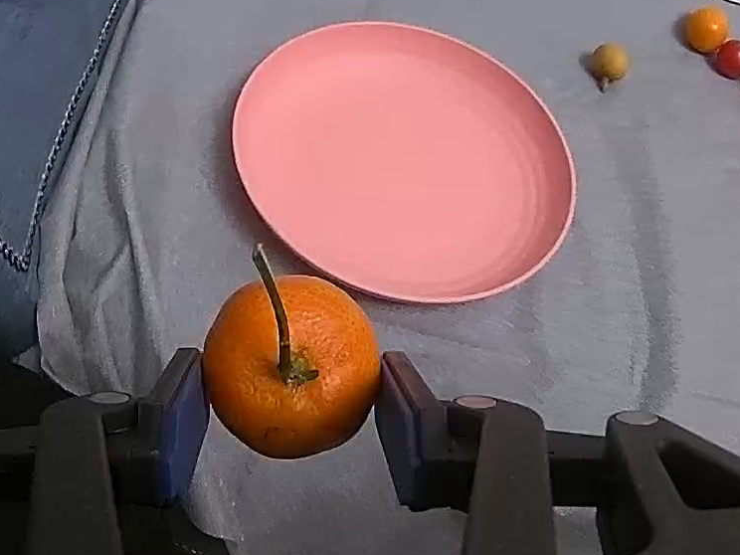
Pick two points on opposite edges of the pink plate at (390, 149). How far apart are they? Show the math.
True size ≈ 20.0 cm
Edges: (249, 79), (558, 246)
Apparent size = √((558 − 249)² + (246 − 79)²) = 351 px
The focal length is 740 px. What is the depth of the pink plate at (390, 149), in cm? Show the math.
Depth = focal length × true size / apparent size = 740 × 20.0 / 351 = 42.2 cm
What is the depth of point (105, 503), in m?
0.075
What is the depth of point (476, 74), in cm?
46.3
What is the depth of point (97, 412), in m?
0.098
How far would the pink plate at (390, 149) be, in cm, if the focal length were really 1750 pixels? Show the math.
Depth = focal length × true size / apparent size = 1750 × 20.0 / 351 = 99.7 cm
